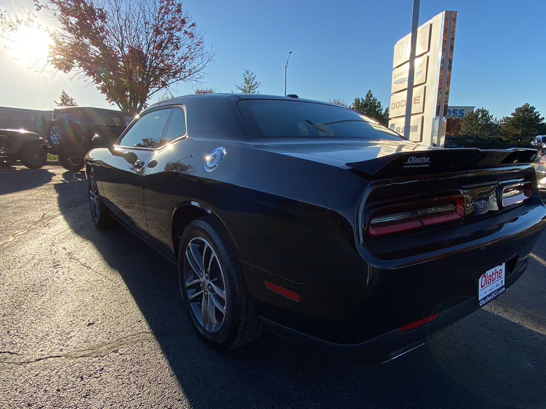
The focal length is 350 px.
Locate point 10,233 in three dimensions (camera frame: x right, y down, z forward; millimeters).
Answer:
(-3215, 360, 4382)

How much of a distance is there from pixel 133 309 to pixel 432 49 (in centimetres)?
846

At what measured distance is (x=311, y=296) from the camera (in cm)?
142

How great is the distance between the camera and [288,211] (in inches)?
57.7

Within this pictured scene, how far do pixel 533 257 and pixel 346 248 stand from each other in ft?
11.2

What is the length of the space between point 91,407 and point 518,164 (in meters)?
2.56

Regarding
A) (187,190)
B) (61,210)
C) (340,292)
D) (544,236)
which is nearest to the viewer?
(340,292)

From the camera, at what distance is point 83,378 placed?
6.07 ft

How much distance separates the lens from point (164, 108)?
3.00m

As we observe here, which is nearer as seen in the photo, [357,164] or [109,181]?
[357,164]

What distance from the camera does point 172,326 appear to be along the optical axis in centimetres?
235

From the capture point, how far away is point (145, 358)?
2018 millimetres

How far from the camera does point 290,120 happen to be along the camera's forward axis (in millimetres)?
2428

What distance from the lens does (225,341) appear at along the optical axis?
194cm

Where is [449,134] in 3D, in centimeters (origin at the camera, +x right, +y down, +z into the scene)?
(2120, -837, 4176)

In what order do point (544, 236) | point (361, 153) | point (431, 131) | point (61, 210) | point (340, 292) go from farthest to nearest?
point (431, 131) > point (61, 210) > point (544, 236) > point (361, 153) > point (340, 292)

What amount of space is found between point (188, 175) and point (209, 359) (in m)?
1.08

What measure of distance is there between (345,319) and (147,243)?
210cm

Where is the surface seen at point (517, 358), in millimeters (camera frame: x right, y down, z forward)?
(1426, 897, 2024)

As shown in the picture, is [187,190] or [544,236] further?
[544,236]

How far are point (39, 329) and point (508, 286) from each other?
9.39 ft

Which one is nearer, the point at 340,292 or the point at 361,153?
the point at 340,292

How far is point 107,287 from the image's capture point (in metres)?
2.91
